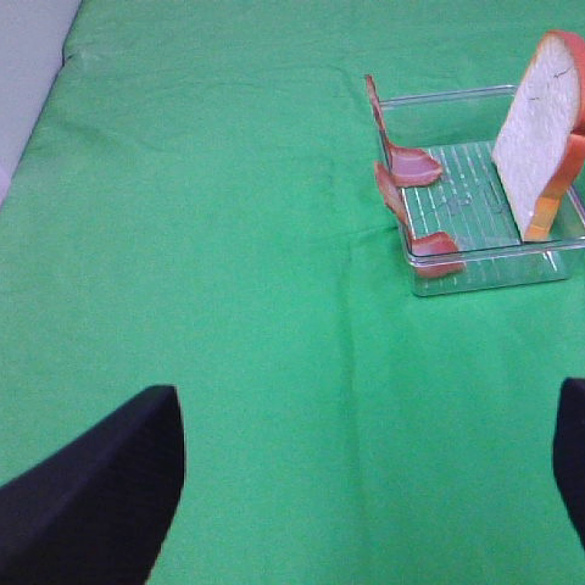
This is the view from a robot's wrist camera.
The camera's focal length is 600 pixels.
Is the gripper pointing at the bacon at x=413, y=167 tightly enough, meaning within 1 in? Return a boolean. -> false
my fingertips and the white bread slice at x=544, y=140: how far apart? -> about 365 mm
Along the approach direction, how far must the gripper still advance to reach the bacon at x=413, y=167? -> about 430 mm
